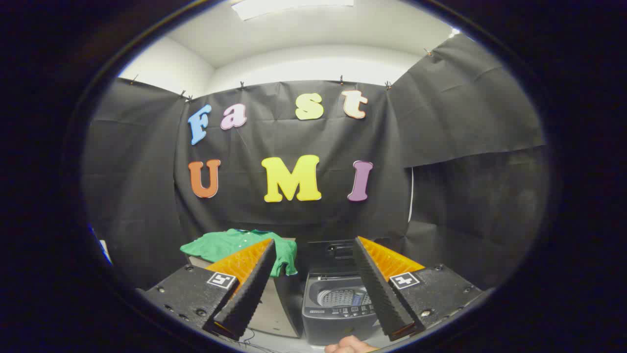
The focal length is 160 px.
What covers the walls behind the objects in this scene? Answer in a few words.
Black fabric sheets

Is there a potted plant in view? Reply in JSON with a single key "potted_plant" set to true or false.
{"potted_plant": false}

Determine whether point 415,131 or point 287,229 is closer to the camera. Use a full sentence.
For point 415,131 versus point 287,229, closer to the camera is point 415,131.

Which is the far one, point 405,242 or the green shirt seen at 230,246? Use a full sentence.
From the camera's viewpoint, the farther of point 405,242 and the green shirt seen at 230,246 is point 405,242.

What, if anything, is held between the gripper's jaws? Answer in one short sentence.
The gripper is open and isn't holding anything.

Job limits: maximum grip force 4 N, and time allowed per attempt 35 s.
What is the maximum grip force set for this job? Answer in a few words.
4 N

Based on this photo, what's the distance between point 405,242 and the green shirt seen at 230,246? Use a full sentence.
As the crow flies, point 405,242 to the green shirt seen at 230,246 is 109.0 centimeters.

